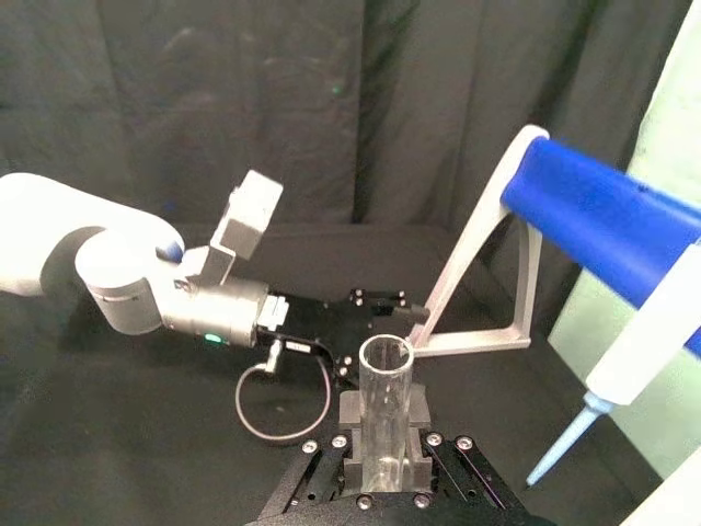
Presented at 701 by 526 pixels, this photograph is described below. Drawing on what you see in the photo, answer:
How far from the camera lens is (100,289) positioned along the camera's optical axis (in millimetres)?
336

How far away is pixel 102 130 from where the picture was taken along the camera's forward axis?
68.9cm

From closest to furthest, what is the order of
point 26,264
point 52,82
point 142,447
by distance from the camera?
1. point 26,264
2. point 142,447
3. point 52,82

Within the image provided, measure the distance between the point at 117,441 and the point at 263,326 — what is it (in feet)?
0.59

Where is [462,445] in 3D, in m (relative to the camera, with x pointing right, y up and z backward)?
(0.035, -0.056, -0.132)

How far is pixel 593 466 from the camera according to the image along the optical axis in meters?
0.42

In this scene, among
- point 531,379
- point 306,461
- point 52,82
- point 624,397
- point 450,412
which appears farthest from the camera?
point 52,82

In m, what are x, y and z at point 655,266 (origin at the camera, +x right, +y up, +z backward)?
(0.196, -0.002, -0.274)

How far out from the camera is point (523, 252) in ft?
1.61

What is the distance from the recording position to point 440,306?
1.610ft

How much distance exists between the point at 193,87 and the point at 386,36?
30.9 cm

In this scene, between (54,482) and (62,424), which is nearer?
(54,482)

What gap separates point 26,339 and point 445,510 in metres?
1.00

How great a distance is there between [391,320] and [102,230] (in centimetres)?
35.5

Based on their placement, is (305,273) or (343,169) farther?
(343,169)

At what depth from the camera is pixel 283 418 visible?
42.7cm

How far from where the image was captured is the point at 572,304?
0.92 metres

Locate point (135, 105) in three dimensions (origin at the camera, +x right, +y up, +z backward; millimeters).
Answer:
(-337, 249, -673)

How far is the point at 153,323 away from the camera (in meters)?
0.39

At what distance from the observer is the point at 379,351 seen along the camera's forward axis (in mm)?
133

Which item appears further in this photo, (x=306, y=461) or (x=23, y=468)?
(x=23, y=468)

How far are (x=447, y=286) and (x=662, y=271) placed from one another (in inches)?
8.96

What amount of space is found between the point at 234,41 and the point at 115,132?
0.805ft
